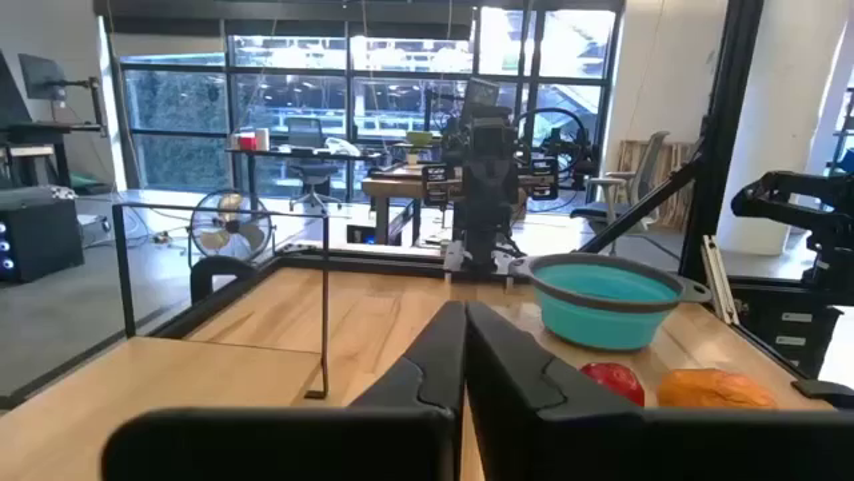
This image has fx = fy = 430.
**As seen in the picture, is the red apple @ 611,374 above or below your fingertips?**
below

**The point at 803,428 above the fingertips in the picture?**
no

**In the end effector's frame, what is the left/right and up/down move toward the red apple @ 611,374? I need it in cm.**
right 15.5, down 18.9

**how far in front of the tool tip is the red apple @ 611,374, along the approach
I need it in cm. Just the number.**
23.2

